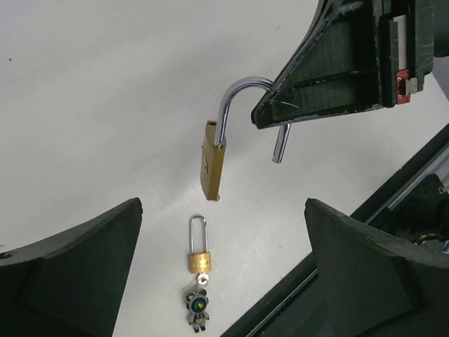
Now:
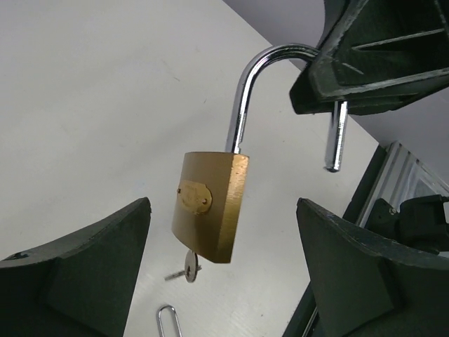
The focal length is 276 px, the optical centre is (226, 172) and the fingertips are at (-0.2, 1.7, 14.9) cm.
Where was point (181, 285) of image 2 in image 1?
[215, 203]
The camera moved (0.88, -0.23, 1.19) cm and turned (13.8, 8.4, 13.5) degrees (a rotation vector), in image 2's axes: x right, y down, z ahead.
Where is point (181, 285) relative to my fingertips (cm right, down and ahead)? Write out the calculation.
Match in image 1: (215, 203)
Lens distortion: small
Corrected for the turn = (215, 203) rotated by (-13.8, -8.4, -13.5) degrees = (189, 281)
Parallax in x = 189 - 181 = 8 px, too small to triangulate
Depth by eye ~ 37.2 cm
Right of the camera = (x - centre x) * depth / focal length = (181 - 226) * 37.2 / 276 = -6.1 cm
Down from the camera = (y - centre y) * depth / focal length = (285 - 172) * 37.2 / 276 = 15.2 cm
Offset = (right, down, depth) - fingertips = (-6.1, 15.2, 37.2) - (-0.2, 1.7, 14.9) = (-5.9, 13.5, 22.3) cm
If I closed now, would that point be between the fingertips? no
